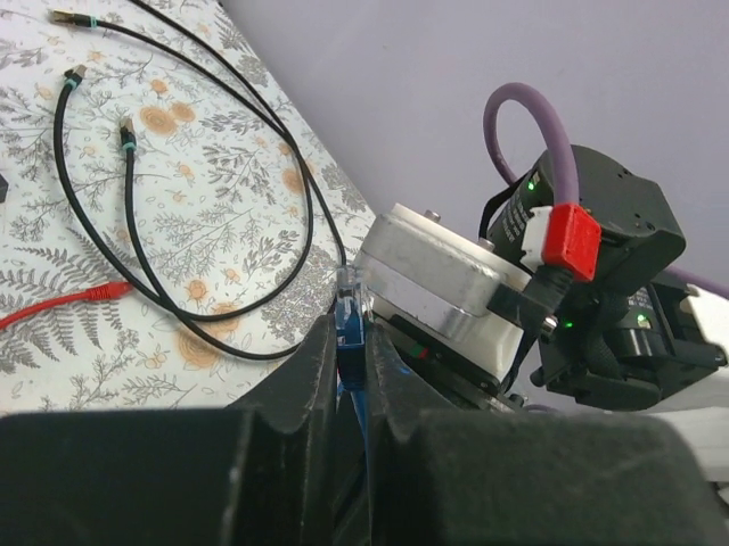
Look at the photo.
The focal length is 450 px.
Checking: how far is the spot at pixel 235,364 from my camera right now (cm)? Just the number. 42.6
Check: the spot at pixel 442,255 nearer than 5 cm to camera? No.
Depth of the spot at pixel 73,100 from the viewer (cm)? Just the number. 43.9
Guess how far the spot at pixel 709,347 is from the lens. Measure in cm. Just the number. 23.8
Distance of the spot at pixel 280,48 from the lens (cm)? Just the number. 70.8
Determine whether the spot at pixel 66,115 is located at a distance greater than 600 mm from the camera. No.
